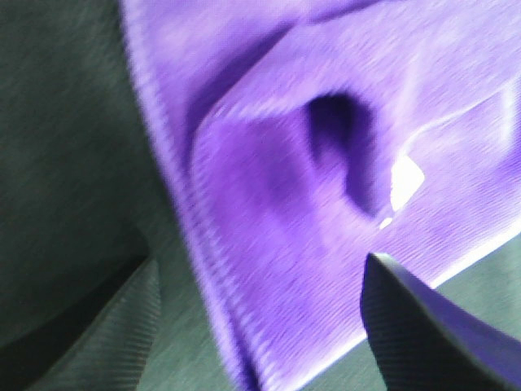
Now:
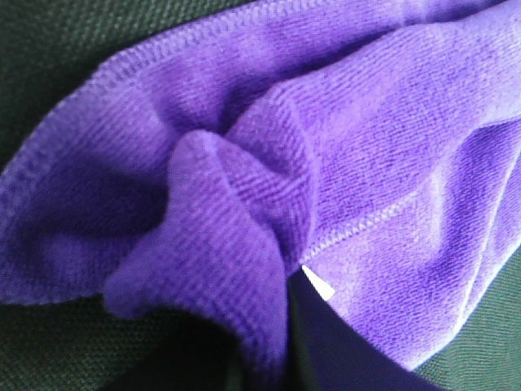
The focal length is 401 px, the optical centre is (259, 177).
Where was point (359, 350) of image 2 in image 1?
on the gripper
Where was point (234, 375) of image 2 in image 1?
on the gripper
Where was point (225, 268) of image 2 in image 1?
moved
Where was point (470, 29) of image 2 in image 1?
out of view
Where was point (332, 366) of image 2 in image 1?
on the gripper
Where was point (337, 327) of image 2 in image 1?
on the gripper
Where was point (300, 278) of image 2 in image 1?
on the gripper
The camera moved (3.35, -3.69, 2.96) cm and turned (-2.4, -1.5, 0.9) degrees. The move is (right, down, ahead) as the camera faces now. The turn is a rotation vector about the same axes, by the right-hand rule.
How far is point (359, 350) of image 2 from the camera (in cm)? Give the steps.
Same point in image 1: it moves with the camera, so can't triangulate
Depth by eye: about 7.0 cm
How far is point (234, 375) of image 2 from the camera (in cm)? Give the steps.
Same point in image 1: it moves with the camera, so can't triangulate
Depth by eye: about 6.2 cm
